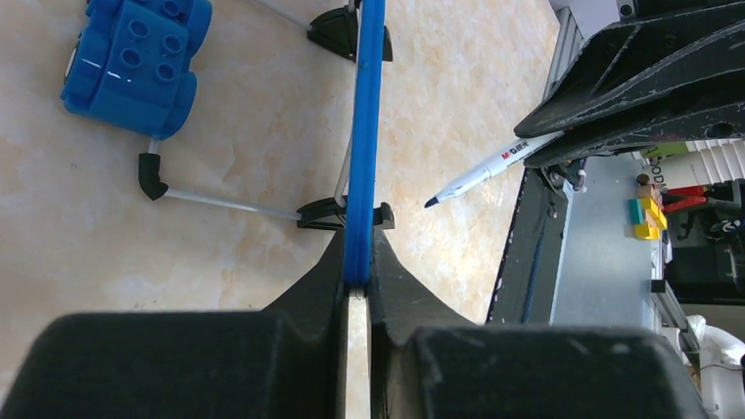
left or right: which way does the marker at (524, 147) go to reach the blue block at (128, 78)?
Options: left | right
left
In the image, does the marker at (524, 147) appear up or down from the blue block at (128, 78)?
Options: down | up
down
